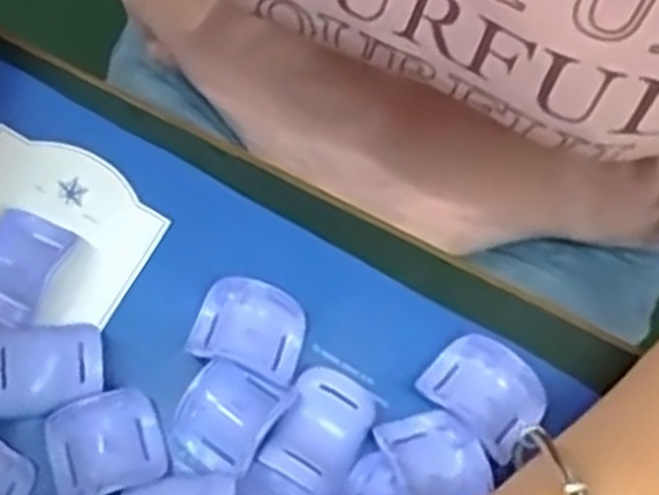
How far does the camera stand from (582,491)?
0.254 metres

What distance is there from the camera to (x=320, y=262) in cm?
34.7

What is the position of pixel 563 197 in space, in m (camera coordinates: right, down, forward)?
(0.103, -0.024, 0.424)

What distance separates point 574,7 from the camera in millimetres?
243

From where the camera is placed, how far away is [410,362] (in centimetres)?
33.6

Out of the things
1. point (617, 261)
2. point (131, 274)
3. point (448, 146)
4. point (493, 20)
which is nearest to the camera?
point (493, 20)

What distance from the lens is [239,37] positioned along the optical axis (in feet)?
1.413

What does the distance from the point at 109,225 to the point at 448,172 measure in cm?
15.6

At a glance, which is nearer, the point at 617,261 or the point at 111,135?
the point at 111,135

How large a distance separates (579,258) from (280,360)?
20.4cm

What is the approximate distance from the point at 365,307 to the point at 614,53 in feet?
0.441

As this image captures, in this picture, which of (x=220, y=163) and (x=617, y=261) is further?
(x=617, y=261)

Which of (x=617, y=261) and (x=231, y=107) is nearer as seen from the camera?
(x=231, y=107)

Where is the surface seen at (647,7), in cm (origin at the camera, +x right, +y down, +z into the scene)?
(8.0, -6.1, 23.6)

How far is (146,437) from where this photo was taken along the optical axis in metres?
0.317

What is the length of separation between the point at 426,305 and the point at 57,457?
0.137 meters

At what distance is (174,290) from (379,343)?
75 mm

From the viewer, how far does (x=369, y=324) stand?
34.1 centimetres

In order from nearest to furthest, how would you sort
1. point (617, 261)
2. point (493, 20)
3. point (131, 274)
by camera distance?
point (493, 20) → point (131, 274) → point (617, 261)

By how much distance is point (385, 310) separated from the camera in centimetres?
34.2

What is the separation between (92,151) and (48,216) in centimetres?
3.0

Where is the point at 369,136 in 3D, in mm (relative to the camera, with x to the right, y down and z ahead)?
(18, -51, 417)

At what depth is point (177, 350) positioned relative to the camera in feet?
1.081
